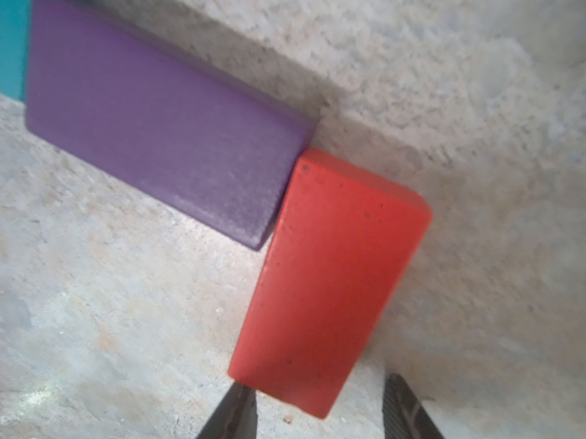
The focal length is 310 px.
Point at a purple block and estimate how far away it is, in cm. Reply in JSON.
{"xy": [152, 115], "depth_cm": 6.6}
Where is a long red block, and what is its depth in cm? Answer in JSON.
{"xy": [353, 222], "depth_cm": 6.6}
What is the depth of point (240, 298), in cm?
9.6
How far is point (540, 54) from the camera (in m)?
0.067
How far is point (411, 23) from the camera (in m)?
0.069
